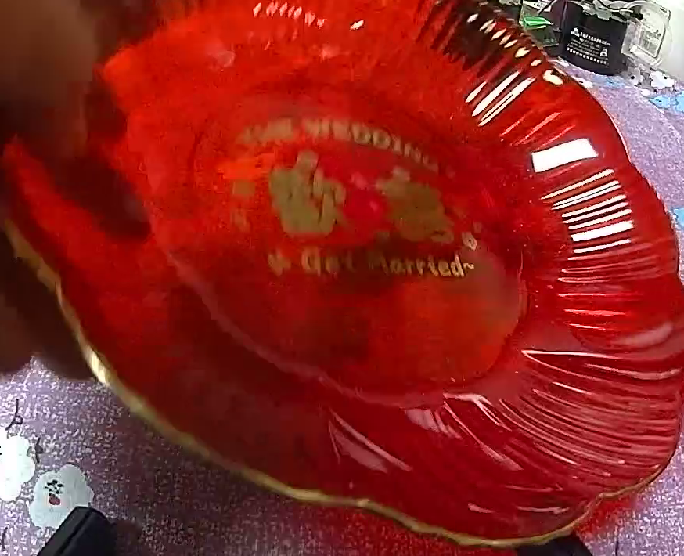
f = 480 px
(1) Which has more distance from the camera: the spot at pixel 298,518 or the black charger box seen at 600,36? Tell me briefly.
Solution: Probably the black charger box seen at 600,36.
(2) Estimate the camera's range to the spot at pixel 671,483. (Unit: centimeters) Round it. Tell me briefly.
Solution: Somewhere near 11 cm.
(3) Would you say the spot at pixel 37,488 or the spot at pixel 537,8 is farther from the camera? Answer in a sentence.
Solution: It's the spot at pixel 537,8.
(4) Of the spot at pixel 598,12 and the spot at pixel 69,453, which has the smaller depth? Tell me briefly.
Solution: Going with the spot at pixel 69,453.
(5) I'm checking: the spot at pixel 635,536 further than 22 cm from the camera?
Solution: Nope.
